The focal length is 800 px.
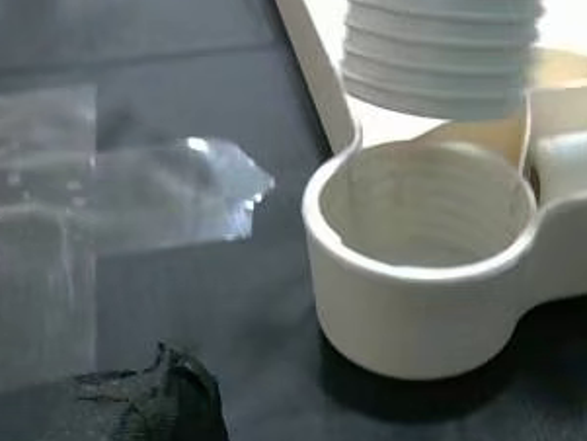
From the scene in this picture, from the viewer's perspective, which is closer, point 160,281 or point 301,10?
point 160,281

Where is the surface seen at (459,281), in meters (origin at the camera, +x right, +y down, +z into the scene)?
(0.035, 0.013, 0.167)

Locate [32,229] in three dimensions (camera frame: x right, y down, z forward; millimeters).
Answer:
(-73, 3, 241)

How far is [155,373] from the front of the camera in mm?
90

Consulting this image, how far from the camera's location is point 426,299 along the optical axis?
16.9 cm

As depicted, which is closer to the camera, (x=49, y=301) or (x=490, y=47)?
(x=490, y=47)

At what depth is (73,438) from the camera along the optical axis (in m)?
0.076

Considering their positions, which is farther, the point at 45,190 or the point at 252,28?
the point at 252,28

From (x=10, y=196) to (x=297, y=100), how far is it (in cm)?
10.3

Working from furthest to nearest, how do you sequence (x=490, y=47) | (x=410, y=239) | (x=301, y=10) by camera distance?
1. (x=301, y=10)
2. (x=410, y=239)
3. (x=490, y=47)

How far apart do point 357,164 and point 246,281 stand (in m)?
0.045

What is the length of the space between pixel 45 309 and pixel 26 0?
20.3 centimetres

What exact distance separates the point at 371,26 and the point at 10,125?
16.0 centimetres

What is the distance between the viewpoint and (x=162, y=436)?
8.3 cm

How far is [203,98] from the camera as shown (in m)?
0.300

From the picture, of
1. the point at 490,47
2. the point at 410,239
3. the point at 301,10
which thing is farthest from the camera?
the point at 301,10

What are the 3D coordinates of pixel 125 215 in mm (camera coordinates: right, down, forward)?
(-48, -1, 244)

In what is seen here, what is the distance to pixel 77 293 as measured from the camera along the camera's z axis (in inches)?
8.58

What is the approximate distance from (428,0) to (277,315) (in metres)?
0.088

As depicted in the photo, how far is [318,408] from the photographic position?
0.182m

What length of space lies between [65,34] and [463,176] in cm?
20.6

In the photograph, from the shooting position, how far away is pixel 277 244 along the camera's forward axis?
0.230 metres

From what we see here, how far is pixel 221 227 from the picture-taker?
0.237 m
